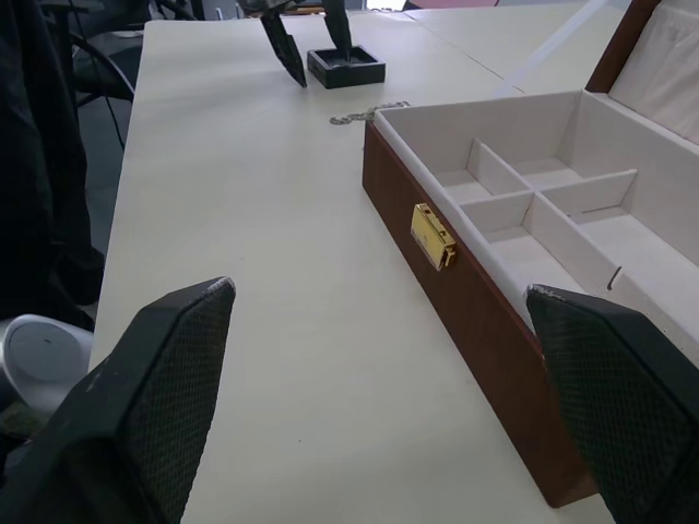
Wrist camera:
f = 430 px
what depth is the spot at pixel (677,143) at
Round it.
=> Around 0.25 m.
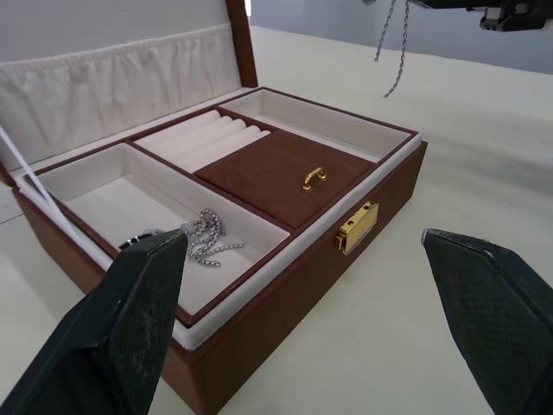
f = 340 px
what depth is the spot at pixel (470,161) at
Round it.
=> Around 0.33 m.
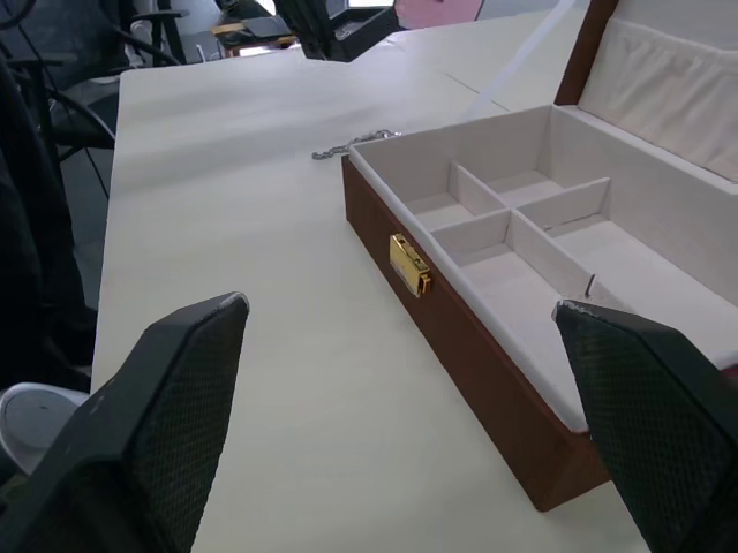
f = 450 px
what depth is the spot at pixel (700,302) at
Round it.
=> Around 0.24 m.
